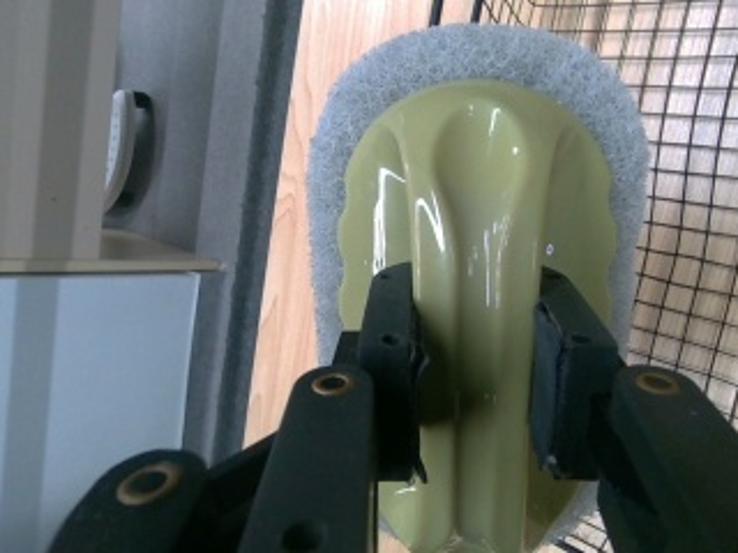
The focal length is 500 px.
**Camera distance of the spot at pixel (596, 33), in millimeters?**
Roughly 244 mm

**Camera distance of the spot at pixel (123, 84), in millimeters?**
Roughly 1772 mm

**Camera distance of the spot at pixel (457, 178), in millimeters?**
Roughly 85 mm

**Camera distance of the spot at pixel (453, 192), in millimeters?**
Roughly 86 mm

**Camera distance of the spot at pixel (651, 81), in millimeters?**
Roughly 228 mm

**Camera distance of the spot at pixel (206, 79), in millimeters?**
Roughly 1461 mm

**what depth is the spot at pixel (217, 91) at
In millimeters, please.**
Roughly 1430 mm

